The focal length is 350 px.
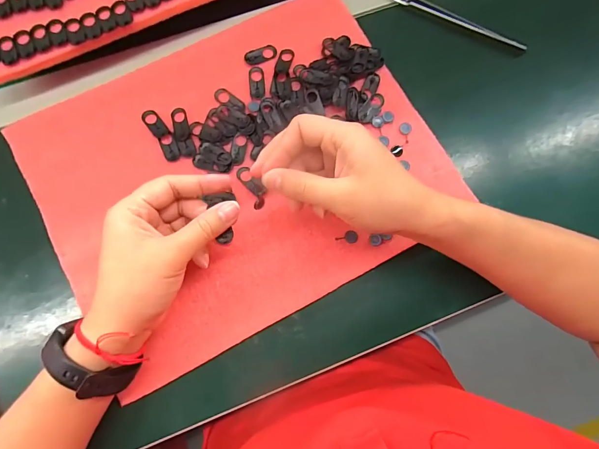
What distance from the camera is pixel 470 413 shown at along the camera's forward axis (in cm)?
25.9

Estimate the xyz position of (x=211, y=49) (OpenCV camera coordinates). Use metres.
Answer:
(-0.083, -0.165, 0.328)

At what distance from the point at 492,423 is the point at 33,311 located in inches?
14.21

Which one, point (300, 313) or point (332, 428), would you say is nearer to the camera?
point (332, 428)

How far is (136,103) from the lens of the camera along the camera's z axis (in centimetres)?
31.8

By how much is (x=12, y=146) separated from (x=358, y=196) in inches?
12.06

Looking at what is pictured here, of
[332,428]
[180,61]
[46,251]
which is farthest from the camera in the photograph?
[180,61]

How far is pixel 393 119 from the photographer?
0.332 metres

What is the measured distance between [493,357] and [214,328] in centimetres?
44.9

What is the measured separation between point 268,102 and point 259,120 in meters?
0.020

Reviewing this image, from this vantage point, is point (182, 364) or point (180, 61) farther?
point (180, 61)

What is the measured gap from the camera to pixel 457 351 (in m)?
0.582

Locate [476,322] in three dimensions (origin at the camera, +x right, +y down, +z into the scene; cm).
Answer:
(27.1, 15.0, 55.6)

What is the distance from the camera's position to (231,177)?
12.22 inches

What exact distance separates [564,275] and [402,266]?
0.114 meters

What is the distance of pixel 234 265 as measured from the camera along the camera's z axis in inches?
11.77

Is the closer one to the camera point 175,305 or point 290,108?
point 175,305

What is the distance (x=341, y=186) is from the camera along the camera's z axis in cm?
23.3

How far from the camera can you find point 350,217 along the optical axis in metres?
0.237

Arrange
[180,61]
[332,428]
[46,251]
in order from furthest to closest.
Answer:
1. [180,61]
2. [46,251]
3. [332,428]

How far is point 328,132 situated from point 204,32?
199mm

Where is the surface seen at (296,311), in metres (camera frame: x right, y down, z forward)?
(-0.003, 0.071, 0.291)

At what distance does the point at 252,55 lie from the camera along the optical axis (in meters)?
0.332
